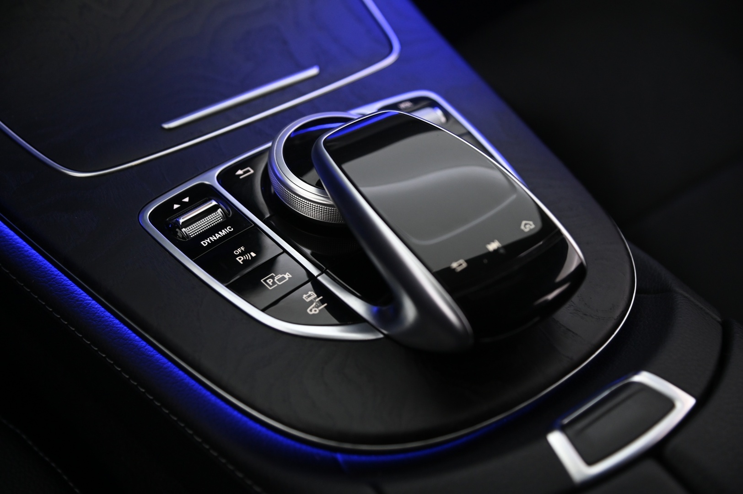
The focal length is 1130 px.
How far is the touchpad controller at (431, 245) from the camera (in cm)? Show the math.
Edges: (381, 111), (466, 349)
Real span: about 9.3 cm
Span in the image = sqrt((466 - 381)^2 + (349 - 111)^2) = 253 px
Distance from the camera = focal length * real span / span in the image = 1130 * 9.3 / 253 = 41.5 cm
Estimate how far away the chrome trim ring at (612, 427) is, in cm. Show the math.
Edges: (564, 467), (681, 389)
Real span: about 4.7 cm
Span in the image = sqrt((681 - 564)^2 + (467 - 389)^2) = 141 px
Distance from the camera = focal length * real span / span in the image = 1130 * 4.7 / 141 = 37.7 cm
